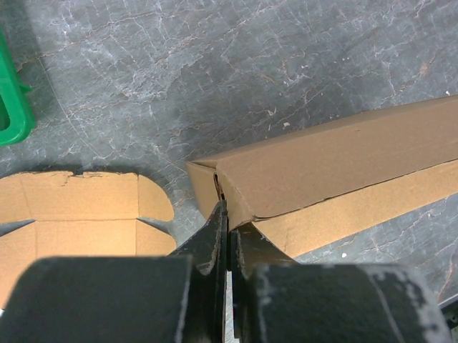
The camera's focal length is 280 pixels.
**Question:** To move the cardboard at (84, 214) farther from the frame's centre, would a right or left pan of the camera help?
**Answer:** Right

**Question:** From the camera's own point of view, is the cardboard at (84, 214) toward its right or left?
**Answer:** Left

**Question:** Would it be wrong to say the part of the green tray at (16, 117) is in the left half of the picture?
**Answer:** No

